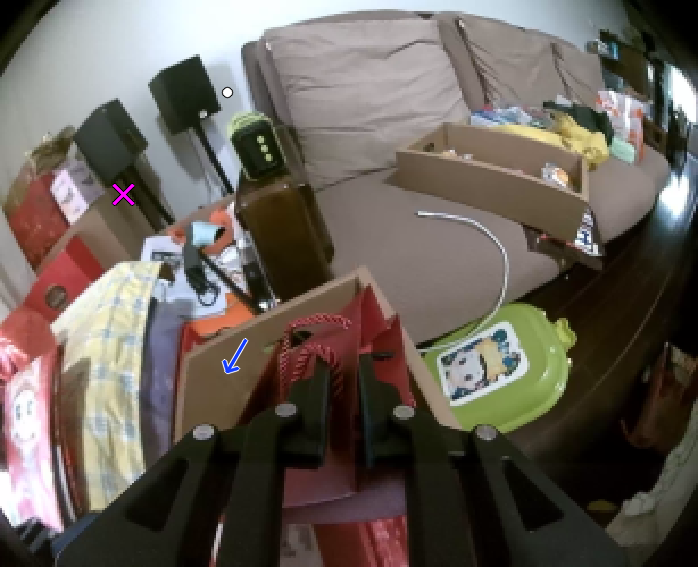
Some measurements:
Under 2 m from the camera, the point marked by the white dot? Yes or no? Yes
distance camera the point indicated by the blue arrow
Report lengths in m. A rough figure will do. 0.30 m
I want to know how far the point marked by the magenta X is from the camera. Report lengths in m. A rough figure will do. 0.61 m
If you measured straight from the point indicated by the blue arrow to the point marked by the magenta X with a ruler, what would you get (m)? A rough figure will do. 0.76 m
